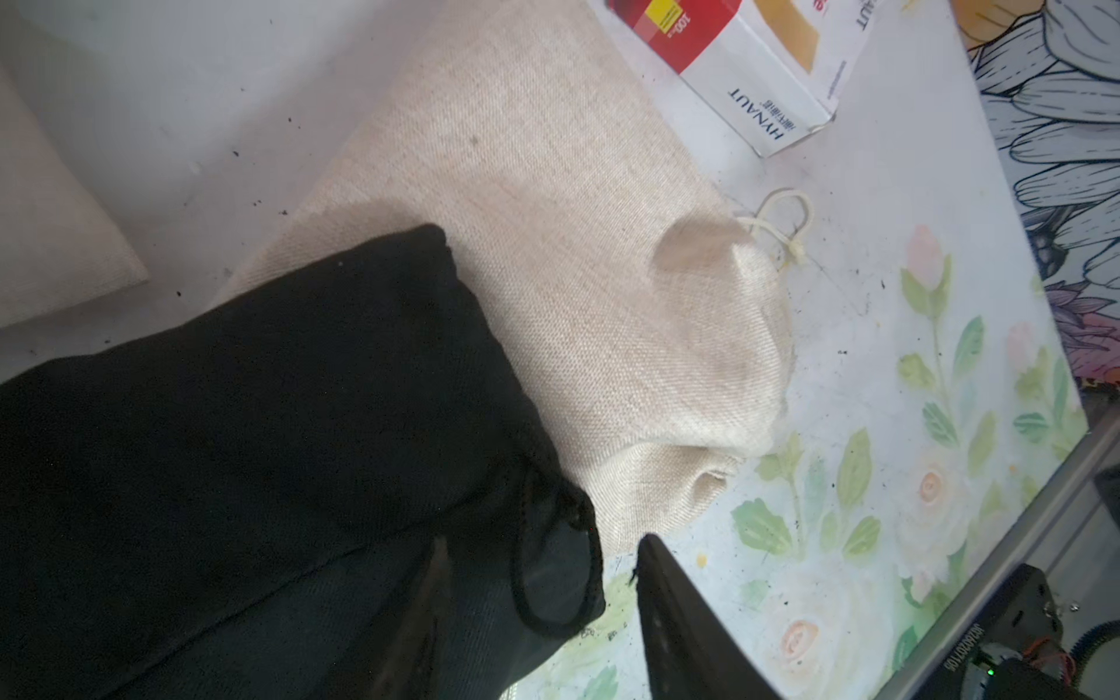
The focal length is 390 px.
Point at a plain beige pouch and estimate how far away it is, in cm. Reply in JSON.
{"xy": [519, 144], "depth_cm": 13.6}
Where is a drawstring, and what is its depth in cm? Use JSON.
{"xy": [776, 195], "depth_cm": 25.7}
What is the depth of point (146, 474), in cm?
11.1
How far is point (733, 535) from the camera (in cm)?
24.4
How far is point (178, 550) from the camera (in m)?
0.11
